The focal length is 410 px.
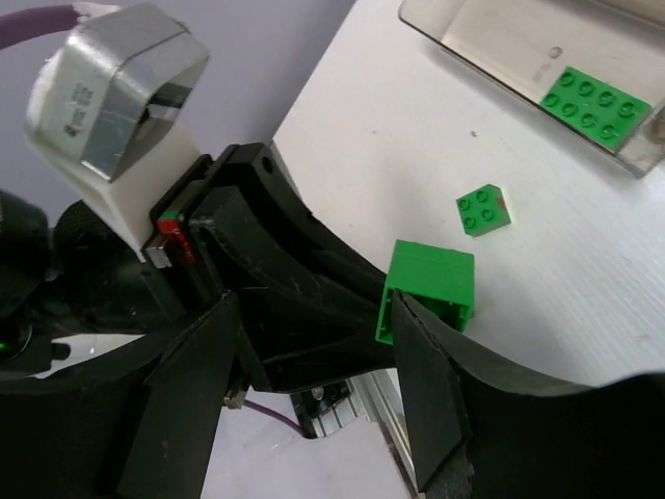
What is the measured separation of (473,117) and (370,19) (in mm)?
200

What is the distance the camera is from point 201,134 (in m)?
0.593

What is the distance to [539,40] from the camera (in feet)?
1.035

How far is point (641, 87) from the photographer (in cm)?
26.4

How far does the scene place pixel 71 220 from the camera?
0.573ft

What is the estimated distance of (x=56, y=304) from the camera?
18.4 cm

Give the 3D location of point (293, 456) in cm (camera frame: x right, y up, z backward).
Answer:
(-4.9, -25.1, -50.6)

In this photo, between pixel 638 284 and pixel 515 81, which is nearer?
pixel 638 284

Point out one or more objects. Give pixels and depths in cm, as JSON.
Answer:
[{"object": "green plate", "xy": [594, 104], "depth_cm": 27.3}, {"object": "small green brick", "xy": [483, 209], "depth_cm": 31.9}, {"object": "tray", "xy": [499, 42], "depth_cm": 34.1}]

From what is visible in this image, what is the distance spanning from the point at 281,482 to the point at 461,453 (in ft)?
1.728

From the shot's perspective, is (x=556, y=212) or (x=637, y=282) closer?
(x=637, y=282)

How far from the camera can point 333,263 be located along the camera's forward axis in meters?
0.185

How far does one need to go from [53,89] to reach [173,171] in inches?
1.89

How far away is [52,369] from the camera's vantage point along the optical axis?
21.9 cm

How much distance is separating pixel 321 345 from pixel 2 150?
0.538 metres

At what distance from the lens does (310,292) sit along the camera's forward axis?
0.162 meters

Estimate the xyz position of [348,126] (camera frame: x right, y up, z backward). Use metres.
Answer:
(0.018, 0.151, -0.476)

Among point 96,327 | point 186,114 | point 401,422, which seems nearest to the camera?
point 96,327
